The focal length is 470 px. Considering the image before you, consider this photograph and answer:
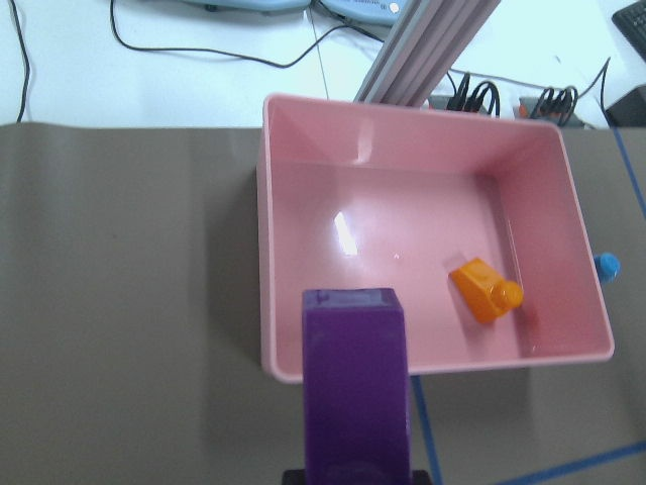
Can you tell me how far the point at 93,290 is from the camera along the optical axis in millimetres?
424

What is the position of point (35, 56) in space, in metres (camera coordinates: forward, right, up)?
(0.600, -0.369, 0.243)

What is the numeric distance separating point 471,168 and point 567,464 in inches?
13.48

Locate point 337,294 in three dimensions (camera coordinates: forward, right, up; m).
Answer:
(0.149, 0.004, -0.016)

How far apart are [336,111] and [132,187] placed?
0.213m

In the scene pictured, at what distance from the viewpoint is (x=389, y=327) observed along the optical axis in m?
0.137

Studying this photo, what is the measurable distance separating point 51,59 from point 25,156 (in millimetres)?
233

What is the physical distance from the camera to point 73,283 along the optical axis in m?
0.421

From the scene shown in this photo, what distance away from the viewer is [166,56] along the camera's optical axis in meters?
0.650

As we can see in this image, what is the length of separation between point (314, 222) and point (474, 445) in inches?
10.97

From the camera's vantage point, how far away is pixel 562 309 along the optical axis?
489 millimetres

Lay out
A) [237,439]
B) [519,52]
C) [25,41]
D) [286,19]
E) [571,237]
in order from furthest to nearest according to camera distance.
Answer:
[519,52] → [286,19] → [25,41] → [571,237] → [237,439]

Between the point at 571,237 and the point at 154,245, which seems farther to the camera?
the point at 571,237

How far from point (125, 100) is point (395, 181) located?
1.203ft

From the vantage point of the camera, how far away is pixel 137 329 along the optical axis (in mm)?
422

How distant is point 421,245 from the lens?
52.9cm

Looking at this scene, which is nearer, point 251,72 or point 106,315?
point 106,315

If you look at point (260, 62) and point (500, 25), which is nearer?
point (260, 62)

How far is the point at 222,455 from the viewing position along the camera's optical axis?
1.335ft

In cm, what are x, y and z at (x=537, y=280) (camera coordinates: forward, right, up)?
(52.4, 23.9, -3.9)

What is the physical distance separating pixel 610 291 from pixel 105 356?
0.580 m

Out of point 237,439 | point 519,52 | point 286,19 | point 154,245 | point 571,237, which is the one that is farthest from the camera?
point 519,52

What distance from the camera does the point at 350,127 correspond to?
469mm
